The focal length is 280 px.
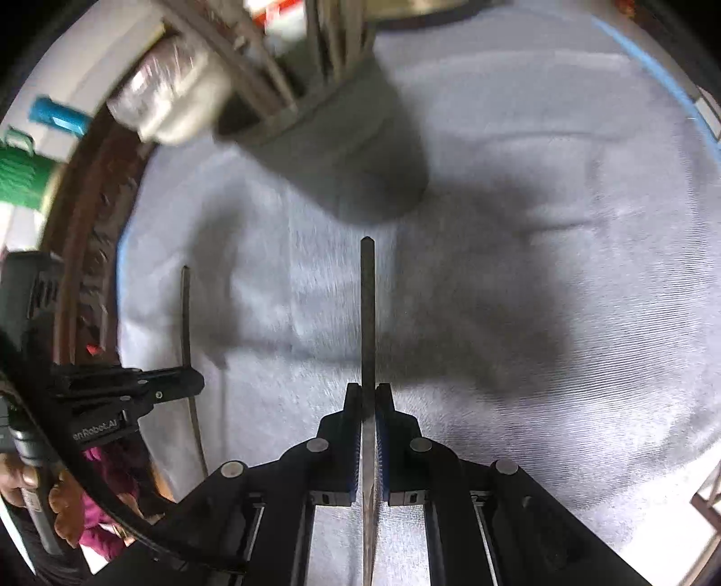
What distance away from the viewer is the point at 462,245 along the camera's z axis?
141mm

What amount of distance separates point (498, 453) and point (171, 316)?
323 mm

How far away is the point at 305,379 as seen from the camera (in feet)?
0.57

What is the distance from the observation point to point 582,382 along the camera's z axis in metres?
0.11

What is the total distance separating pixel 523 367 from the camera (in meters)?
0.12

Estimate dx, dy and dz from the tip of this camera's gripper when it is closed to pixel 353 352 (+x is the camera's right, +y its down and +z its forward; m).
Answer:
(-0.007, -0.017, 0.032)

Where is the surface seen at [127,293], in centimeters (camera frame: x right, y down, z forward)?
(-39.4, -4.2, 33.2)

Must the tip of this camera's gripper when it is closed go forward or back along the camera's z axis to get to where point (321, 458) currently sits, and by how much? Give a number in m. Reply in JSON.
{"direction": "back", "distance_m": 0.056}

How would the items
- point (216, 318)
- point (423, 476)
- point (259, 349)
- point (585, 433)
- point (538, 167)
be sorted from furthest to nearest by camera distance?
point (216, 318)
point (259, 349)
point (538, 167)
point (585, 433)
point (423, 476)

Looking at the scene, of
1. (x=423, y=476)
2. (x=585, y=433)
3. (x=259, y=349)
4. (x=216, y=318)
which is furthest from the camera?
(x=216, y=318)

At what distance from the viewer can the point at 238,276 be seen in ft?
0.68

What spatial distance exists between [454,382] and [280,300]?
0.411ft

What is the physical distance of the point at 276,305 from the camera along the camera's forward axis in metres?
0.19

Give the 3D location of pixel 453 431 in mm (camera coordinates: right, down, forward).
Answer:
(47, 60, 134)

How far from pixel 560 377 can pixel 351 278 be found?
13.2 cm

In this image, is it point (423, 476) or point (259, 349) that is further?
point (259, 349)

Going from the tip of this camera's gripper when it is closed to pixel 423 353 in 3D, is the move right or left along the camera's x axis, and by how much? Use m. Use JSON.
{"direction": "right", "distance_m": 0.030}

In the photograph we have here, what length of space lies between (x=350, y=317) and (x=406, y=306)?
0.03 meters

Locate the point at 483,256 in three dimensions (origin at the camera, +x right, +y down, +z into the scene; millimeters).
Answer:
(63, -33, 136)

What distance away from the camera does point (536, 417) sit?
0.12 metres

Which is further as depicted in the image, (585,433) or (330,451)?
(585,433)

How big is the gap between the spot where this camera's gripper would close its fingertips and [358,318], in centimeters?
4.9

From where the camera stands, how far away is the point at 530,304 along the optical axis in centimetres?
12.4

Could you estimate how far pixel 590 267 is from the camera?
0.11m

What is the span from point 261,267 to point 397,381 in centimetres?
13.1

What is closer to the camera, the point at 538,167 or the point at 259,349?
the point at 538,167

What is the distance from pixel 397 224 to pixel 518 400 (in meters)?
0.12
